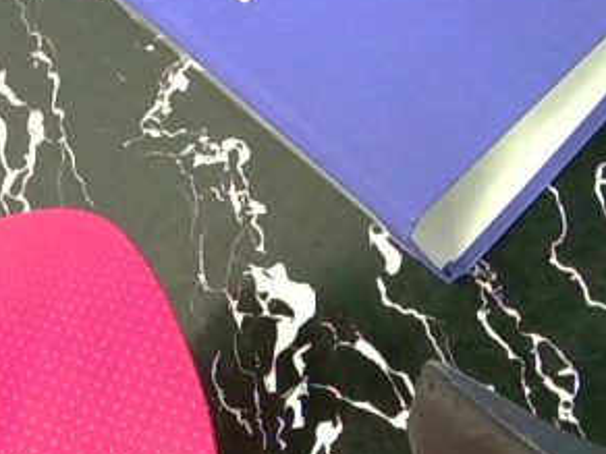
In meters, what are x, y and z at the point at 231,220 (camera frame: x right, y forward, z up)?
(-0.034, 0.383, 0.003)

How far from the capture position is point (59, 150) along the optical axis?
1.456 ft

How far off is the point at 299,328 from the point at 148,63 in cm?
16.9

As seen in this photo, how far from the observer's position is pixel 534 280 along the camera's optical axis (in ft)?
1.040

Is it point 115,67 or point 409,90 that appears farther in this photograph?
point 115,67

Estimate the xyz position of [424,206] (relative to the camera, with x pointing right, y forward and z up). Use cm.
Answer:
(3.7, 26.1, 0.6)

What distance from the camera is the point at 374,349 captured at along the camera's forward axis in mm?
338

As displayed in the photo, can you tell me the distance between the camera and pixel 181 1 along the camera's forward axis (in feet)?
1.068

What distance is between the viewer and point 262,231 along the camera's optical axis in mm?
374

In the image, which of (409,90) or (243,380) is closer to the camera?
(409,90)

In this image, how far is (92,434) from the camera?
0.778ft

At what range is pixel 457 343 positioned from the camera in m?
0.324

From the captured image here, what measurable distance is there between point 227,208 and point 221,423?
10.1 centimetres

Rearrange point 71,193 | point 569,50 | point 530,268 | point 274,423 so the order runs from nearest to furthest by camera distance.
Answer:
1. point 569,50
2. point 530,268
3. point 274,423
4. point 71,193

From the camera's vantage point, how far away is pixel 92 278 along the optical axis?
0.257 m

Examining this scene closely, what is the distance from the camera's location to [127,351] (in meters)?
0.248

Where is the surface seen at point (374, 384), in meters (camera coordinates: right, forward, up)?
(0.029, 0.335, -0.065)

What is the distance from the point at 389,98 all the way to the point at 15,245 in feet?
0.444

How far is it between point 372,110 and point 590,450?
0.189 metres

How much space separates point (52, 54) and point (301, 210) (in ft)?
0.642

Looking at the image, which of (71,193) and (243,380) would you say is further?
(71,193)

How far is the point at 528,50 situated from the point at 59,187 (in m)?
0.266

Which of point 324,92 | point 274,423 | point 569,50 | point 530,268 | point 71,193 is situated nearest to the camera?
point 569,50
